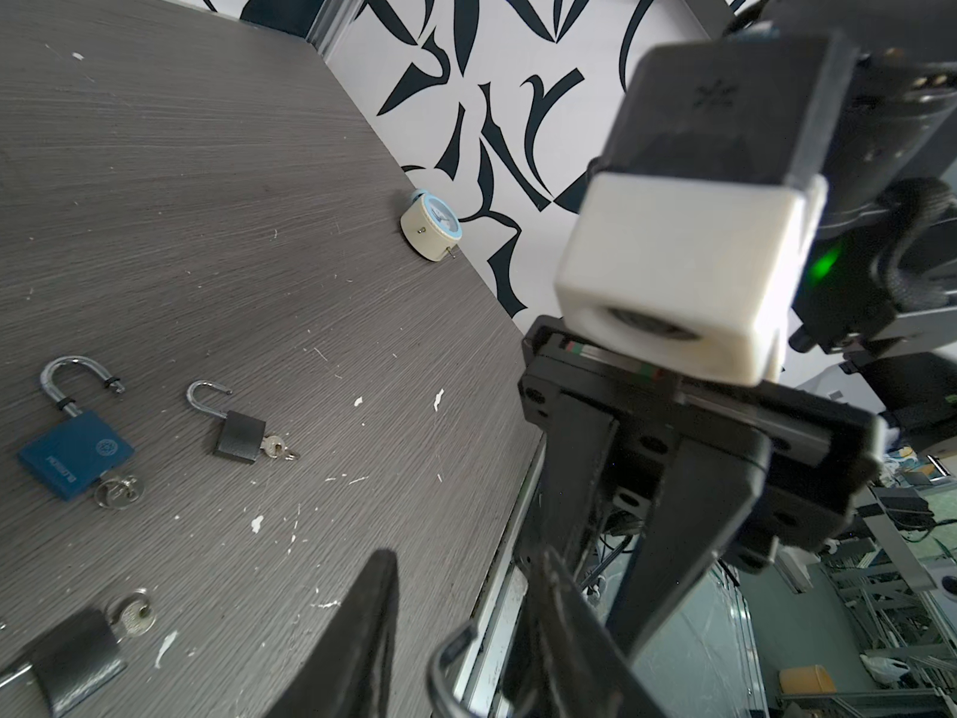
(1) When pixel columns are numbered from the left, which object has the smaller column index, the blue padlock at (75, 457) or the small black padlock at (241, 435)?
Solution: The blue padlock
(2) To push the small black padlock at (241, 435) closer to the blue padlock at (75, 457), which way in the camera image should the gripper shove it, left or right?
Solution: Left
